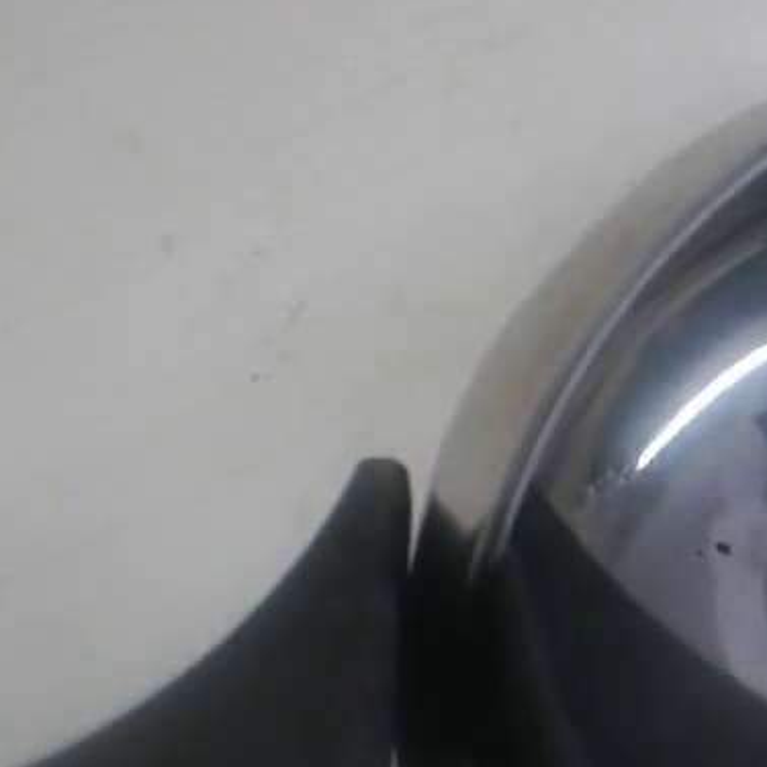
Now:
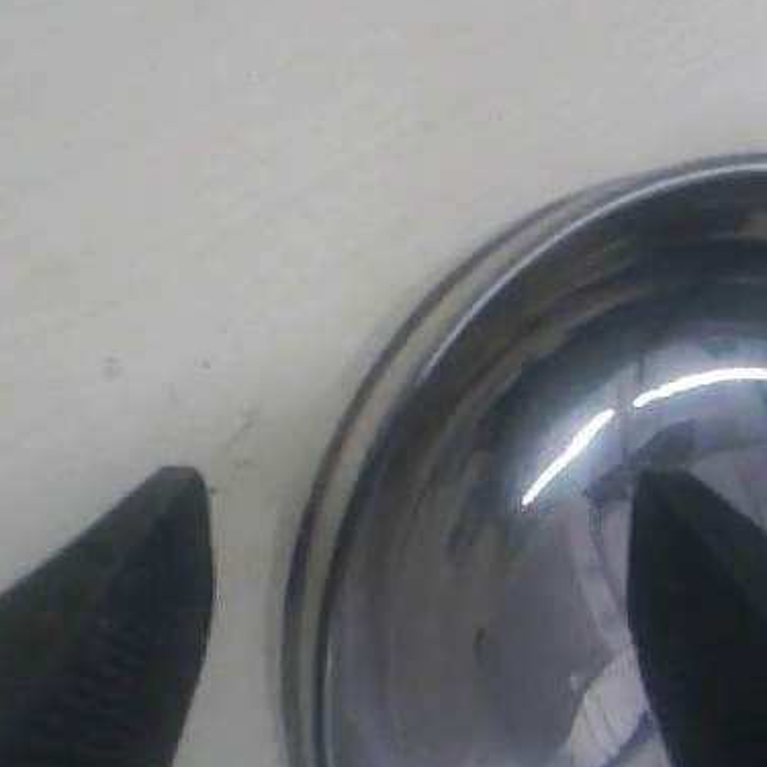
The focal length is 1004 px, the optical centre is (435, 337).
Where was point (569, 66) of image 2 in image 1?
[628, 4]
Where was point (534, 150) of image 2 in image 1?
[589, 81]
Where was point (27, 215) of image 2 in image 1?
[96, 84]
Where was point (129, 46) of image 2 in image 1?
out of view
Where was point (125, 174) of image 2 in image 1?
[196, 55]
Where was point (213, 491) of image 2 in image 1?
[257, 379]
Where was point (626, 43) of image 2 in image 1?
out of view
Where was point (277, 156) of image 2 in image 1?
[344, 56]
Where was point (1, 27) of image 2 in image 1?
out of view
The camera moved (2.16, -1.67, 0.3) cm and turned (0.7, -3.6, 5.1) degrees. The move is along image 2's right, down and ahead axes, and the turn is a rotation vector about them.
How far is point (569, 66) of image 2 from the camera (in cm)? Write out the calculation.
Match in image 1: (628, 4)
Lens distortion: small
Without the rotation = (628, 4) rotated by (-0.7, 3.6, -5.1) degrees = (663, -6)
Disparity in x = 663 - 569 = 94 px
Pixels from centre = 663 - 435 = 228 px
Depth = (focal length * move right - pixels from centre * move ahead) / disparity = (1004 * 2.16 - 228 * 0.3) / 94 = (2168.64 - 68.4) / 94 = 2100.24 / 94 = 22.3 cm
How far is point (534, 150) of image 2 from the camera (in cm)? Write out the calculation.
Match in image 1: (589, 81)
Lens distortion: small
Without the rotation = (589, 81) rotated by (-0.7, 3.6, -5.1) degrees = (630, 76)
Disparity in x = 630 - 534 = 96 px
Pixels from centre = 630 - 435 = 195 px
Depth = (focal length * move right - pixels from centre * move ahead) / disparity = (1004 * 2.16 - 195 * 0.3) / 96 = (2168.64 - 58.5) / 96 = 2110.14 / 96 = 22.0 cm
